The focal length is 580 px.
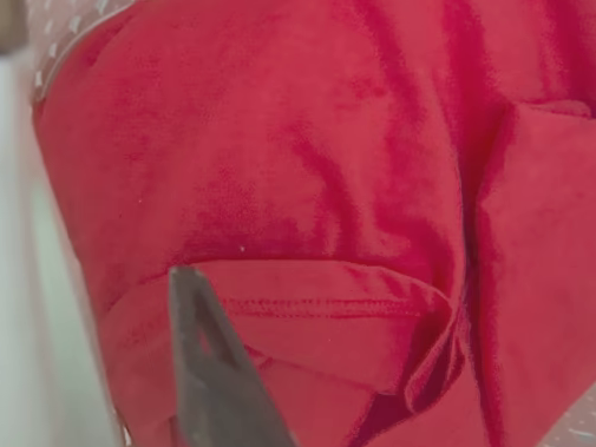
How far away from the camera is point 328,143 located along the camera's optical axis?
0.191 meters

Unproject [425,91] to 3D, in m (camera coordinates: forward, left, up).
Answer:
(0.201, -0.039, 0.042)

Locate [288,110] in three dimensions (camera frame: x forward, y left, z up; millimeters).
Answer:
(190, 3, 36)

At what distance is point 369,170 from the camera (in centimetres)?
19.4

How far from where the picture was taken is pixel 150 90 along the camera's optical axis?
0.182m

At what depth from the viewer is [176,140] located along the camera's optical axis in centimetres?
17.8

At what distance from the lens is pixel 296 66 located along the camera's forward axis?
0.193m

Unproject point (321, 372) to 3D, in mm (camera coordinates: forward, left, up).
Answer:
(173, -6, -43)

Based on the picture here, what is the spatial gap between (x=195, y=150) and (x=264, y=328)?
0.058 metres

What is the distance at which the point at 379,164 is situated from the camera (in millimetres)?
196

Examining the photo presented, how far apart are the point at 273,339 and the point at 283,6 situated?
4.15 inches

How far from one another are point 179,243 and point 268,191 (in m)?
0.032

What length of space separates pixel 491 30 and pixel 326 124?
0.066m

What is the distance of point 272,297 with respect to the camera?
0.172 meters

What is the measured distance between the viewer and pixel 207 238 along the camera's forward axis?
177 millimetres

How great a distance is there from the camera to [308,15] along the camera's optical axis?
19.7 cm
